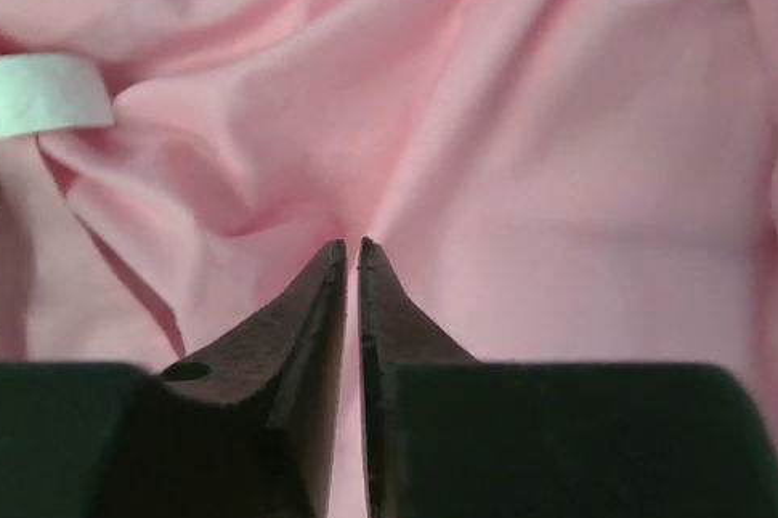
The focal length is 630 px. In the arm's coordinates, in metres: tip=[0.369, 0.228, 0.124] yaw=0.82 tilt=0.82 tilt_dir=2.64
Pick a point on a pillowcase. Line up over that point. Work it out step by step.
Pillowcase: pixel (490, 119)
Going straight down, the gripper lands at: (424, 209)
Error right in the picture ≈ 0.025 m
Error up in the picture ≈ 0.033 m
Picture right, in the arm's axes = (cos(yaw), sin(yaw)) = (cos(0.82), sin(0.82)) = (0.682, 0.731)
Picture up, in the arm's axes = (-sin(yaw), cos(yaw)) = (-0.731, 0.682)
Move = error right × picture right + error up × picture up = 0.025 × (0.682, 0.731) + 0.033 × (-0.731, 0.682) = (-0.007, 0.041) m
Target = tip + move = (0.369, 0.228) + (-0.007, 0.041) = (0.362, 0.269) m
Distance to move = √((-0.007)² + 0.041²) = 0.042 m
Lined up already (within 0.02 m)? 0.042 ≥ 0.02, so no
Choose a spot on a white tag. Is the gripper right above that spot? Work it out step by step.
White tag: pixel (37, 90)
Going straight down, the gripper lands at: (424, 209)
Error right in the picture ≈ -0.139 m
Error up in the picture ≈ 0.045 m
Picture right, in the arm's axes = (cos(yaw), sin(yaw)) = (cos(0.82), sin(0.82)) = (0.682, 0.731)
Picture up, in the arm's axes = (-sin(yaw), cos(yaw)) = (-0.731, 0.682)
Move = error right × picture right + error up × picture up = -0.139 × (0.682, 0.731) + 0.045 × (-0.731, 0.682) = (-0.128, -0.071) m
Target = tip + move = (0.369, 0.228) + (-0.128, -0.071) = (0.241, 0.157) m
Distance to move = √((-0.128)² + (-0.071)²) = 0.146 m
Lined up (within 0.02 m)? 0.146 ≥ 0.02, so no
